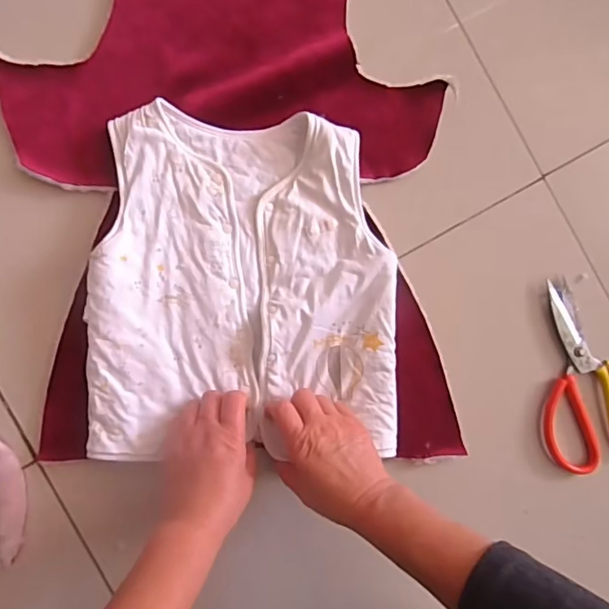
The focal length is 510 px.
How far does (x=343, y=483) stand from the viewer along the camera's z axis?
424 millimetres

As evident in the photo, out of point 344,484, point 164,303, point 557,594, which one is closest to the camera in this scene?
point 557,594

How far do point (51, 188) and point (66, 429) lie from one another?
0.233m

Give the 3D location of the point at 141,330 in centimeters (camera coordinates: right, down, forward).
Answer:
(-15.1, 2.5, 47.5)

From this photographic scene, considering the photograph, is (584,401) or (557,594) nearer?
(557,594)

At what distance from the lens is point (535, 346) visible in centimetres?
54.0

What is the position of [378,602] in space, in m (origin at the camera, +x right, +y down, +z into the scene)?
(0.074, 0.294, 0.507)

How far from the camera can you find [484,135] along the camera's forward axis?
545 mm

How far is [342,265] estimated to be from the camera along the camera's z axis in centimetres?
50.0

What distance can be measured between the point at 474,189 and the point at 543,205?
2.89 inches

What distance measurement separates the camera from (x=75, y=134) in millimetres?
494

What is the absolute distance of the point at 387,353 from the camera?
497mm

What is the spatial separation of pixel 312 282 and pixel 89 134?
25.7 centimetres

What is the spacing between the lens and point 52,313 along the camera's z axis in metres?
0.493

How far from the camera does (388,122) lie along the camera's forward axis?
51.6 cm

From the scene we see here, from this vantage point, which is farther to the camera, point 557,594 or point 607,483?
point 607,483

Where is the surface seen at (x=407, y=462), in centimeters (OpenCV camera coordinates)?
(10.4, 15.9, 51.6)

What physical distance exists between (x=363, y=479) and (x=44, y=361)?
1.046 feet

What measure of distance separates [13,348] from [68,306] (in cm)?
6.9

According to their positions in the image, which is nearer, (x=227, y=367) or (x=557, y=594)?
(x=557, y=594)

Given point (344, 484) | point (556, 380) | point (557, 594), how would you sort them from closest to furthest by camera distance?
point (557, 594) < point (344, 484) < point (556, 380)

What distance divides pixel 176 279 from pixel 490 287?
328 millimetres

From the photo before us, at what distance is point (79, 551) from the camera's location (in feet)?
1.627
